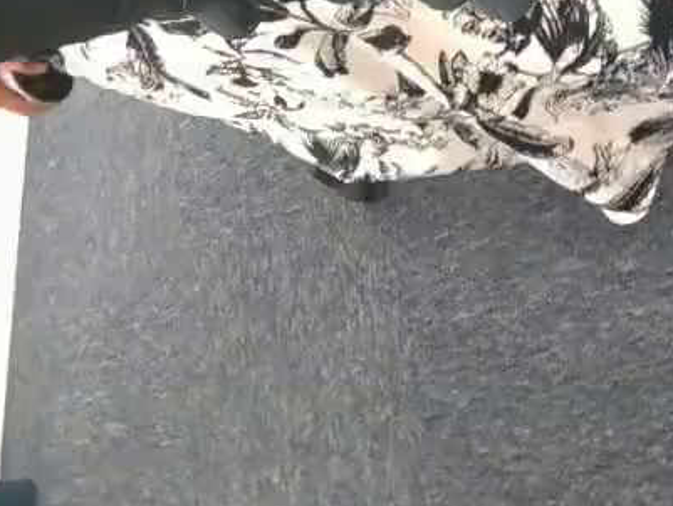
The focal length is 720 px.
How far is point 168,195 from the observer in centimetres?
119.7

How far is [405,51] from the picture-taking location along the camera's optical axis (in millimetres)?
347

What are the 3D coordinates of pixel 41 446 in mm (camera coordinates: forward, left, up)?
(1440, 581, -380)

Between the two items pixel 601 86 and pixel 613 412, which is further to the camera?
pixel 613 412

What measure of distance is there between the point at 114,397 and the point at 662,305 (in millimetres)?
950

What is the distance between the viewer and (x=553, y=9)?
0.338m

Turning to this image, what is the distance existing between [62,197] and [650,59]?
54.59 inches

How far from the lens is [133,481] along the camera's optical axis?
1170 mm

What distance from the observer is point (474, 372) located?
0.714 m

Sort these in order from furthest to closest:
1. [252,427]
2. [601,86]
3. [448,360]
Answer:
[252,427]
[448,360]
[601,86]

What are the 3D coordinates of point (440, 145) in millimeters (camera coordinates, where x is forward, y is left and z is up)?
(487, -71, 73)

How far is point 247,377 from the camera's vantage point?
0.984 metres

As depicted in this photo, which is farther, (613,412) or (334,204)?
(334,204)

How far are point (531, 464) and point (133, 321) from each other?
777mm

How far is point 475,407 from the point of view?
2.319ft

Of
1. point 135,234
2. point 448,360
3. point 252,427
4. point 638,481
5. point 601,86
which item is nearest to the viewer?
point 601,86

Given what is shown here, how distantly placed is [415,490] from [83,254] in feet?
3.000

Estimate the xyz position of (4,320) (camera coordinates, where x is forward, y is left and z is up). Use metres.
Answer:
(1.654, 0.755, -0.152)

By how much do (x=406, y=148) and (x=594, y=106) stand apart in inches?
5.63

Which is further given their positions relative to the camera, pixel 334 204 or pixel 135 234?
pixel 135 234

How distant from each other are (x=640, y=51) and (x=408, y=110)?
5.66 inches

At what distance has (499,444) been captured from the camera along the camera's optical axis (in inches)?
26.89

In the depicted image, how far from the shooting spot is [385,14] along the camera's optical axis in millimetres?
334
